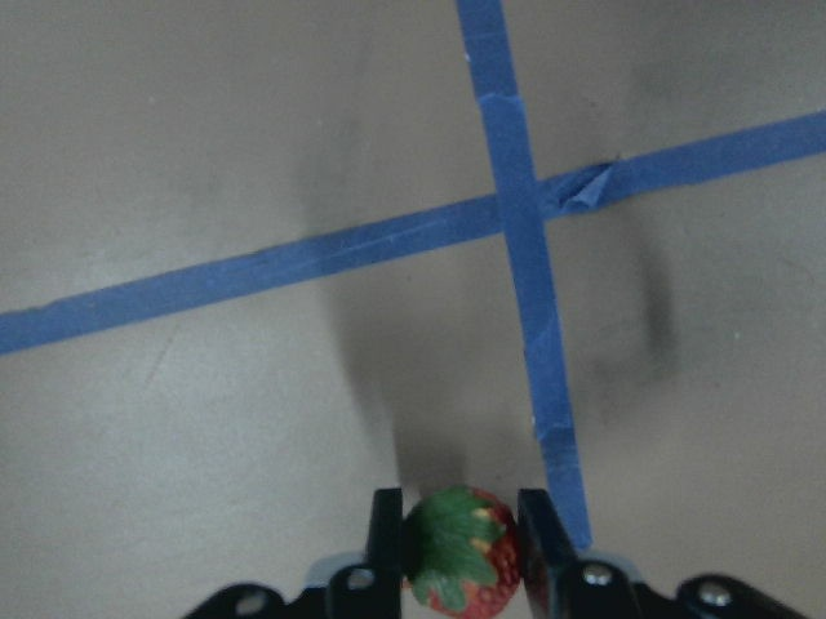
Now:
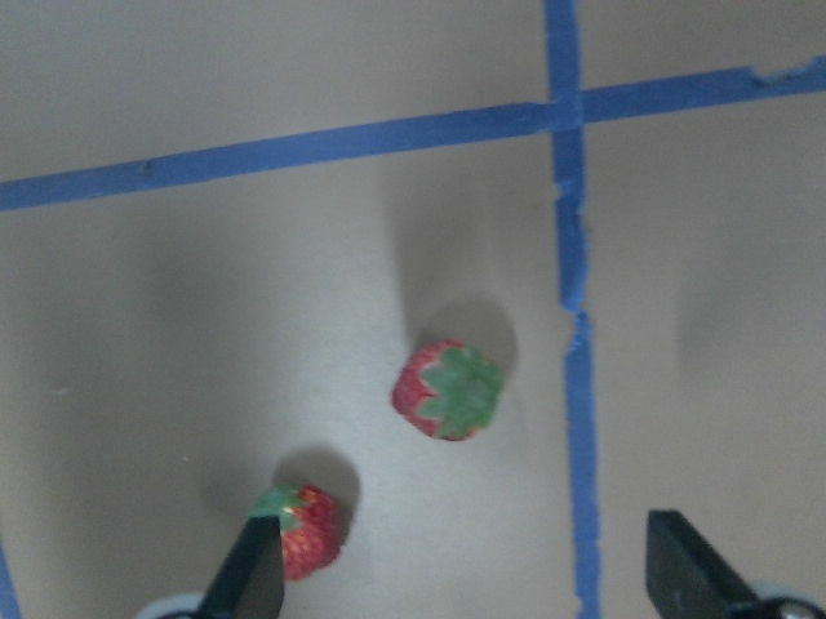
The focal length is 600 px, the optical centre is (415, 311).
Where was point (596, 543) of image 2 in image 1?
out of view
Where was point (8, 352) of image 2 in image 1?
out of view
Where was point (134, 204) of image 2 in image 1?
out of view
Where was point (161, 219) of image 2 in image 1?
out of view
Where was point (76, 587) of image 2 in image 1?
out of view
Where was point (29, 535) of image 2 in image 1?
out of view
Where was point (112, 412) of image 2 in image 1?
out of view
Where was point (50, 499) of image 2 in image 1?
out of view
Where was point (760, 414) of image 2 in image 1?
out of view
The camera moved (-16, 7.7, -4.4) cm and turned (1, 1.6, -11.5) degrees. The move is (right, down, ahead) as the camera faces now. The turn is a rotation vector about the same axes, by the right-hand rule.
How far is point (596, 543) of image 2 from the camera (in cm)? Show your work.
Same point in image 1: out of view, so can't triangulate
Depth by eye ~ 23.9 cm
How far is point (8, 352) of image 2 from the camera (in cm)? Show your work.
Same point in image 1: out of view, so can't triangulate
Depth by eye ~ 20.7 cm
